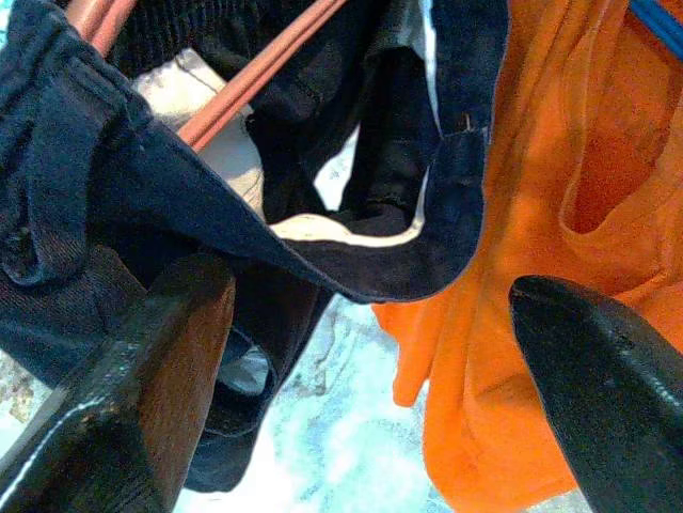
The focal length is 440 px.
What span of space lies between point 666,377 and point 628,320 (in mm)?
14

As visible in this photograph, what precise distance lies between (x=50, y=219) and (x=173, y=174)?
2.4cm

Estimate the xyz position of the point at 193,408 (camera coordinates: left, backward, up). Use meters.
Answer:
(0.027, -0.075, -0.027)

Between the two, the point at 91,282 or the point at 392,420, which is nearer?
the point at 91,282

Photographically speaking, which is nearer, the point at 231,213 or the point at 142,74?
the point at 231,213

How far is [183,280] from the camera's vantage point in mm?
79

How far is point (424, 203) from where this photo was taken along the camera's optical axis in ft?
0.736

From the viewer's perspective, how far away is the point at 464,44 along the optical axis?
0.205 m

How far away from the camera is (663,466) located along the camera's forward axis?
0.199ft

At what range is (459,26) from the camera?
8.08 inches

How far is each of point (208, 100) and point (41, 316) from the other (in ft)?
0.248

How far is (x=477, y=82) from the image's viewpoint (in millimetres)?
202

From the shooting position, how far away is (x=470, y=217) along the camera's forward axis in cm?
19.5

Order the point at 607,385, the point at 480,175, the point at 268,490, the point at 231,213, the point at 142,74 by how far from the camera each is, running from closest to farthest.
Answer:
the point at 607,385 → the point at 231,213 → the point at 142,74 → the point at 480,175 → the point at 268,490

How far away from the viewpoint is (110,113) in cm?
7.7

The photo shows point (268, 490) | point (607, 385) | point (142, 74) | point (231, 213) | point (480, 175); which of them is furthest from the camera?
point (268, 490)

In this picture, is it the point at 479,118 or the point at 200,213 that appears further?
the point at 479,118

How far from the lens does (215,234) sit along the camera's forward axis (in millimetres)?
104

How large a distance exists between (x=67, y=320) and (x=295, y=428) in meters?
0.670

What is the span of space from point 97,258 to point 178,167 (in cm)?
2.5

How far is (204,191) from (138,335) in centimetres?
4.0

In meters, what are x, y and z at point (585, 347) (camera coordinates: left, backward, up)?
(-0.042, -0.075, -0.016)

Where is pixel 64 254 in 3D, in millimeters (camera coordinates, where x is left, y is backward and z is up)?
(54, -81, 0)
